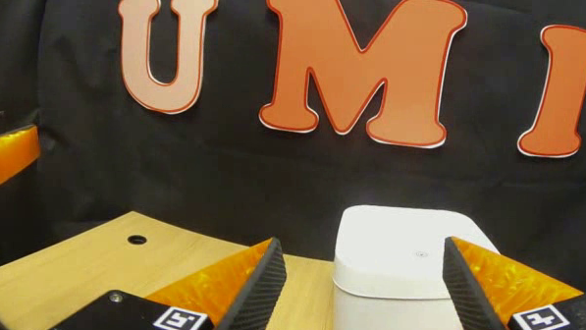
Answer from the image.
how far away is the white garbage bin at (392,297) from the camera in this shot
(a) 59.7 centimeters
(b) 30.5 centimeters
b
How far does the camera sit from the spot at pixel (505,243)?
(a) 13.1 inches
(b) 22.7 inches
b
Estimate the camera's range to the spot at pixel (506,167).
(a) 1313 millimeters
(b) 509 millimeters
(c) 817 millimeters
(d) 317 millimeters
b
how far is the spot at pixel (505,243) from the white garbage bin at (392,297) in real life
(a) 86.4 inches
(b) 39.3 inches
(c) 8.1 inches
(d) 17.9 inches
d
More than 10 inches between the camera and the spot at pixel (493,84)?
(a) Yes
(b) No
a
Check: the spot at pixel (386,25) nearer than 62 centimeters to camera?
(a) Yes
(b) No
a
